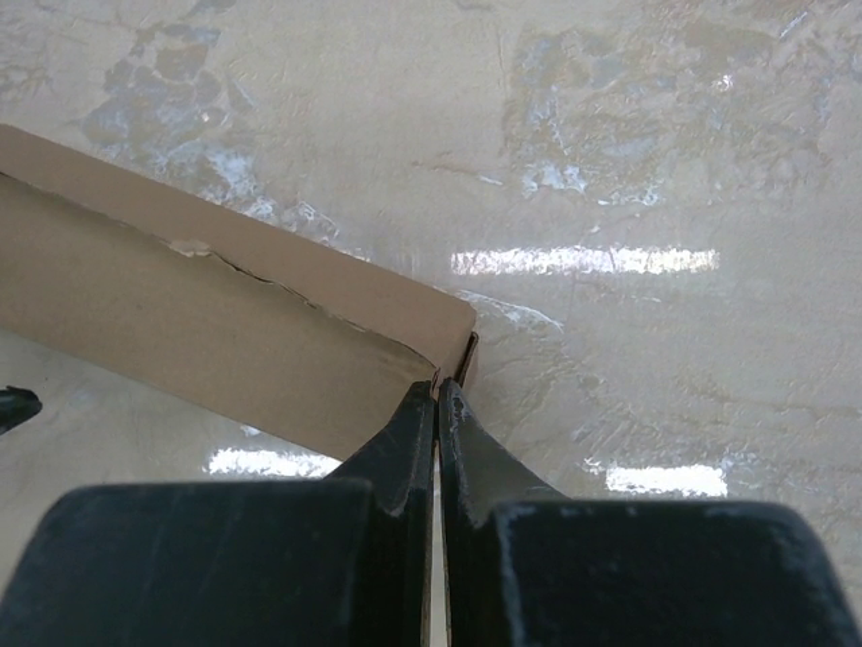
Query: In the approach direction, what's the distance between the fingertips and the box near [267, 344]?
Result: 0.019 meters
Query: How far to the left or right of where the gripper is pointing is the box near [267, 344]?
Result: Left 0.052 meters
